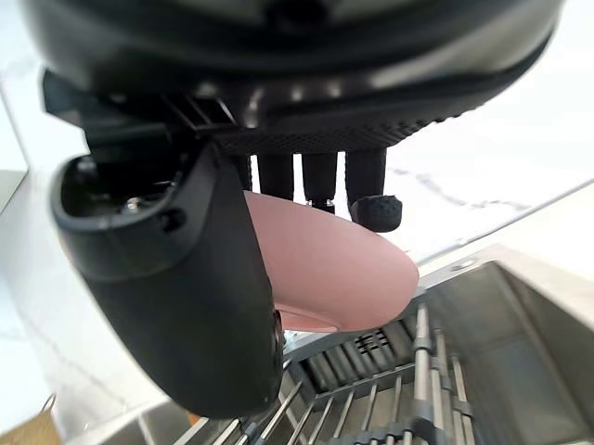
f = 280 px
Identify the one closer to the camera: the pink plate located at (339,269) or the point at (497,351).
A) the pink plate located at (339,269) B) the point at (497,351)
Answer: A) the pink plate located at (339,269)
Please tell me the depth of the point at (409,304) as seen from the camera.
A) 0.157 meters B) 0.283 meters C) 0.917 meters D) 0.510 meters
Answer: B) 0.283 meters
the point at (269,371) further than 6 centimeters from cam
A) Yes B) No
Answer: A) Yes
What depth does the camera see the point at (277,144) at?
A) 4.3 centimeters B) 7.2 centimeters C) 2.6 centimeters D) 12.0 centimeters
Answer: B) 7.2 centimeters
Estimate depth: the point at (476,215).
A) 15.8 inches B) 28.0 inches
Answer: A) 15.8 inches
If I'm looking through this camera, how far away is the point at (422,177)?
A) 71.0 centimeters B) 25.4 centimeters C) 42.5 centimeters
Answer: C) 42.5 centimeters
